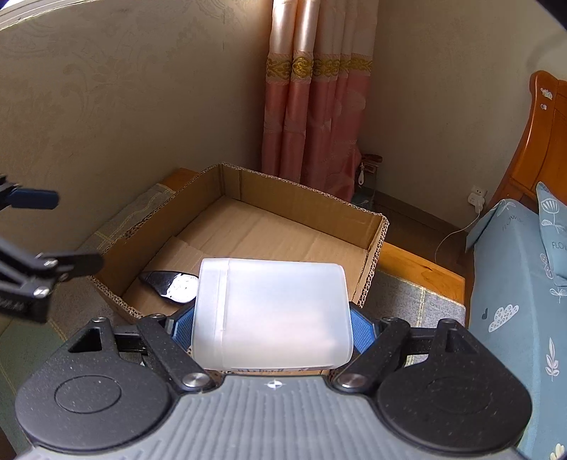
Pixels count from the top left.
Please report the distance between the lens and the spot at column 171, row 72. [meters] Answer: I'd estimate 0.369 m.
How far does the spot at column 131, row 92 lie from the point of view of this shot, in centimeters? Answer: Somewhere near 32.3 cm.
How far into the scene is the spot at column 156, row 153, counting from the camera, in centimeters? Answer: Looks like 43.5 cm.
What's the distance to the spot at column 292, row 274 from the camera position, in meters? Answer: 0.129 m.
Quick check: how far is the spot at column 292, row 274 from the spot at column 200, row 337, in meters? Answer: It comes to 0.053 m.
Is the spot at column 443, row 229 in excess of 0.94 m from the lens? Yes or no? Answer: yes
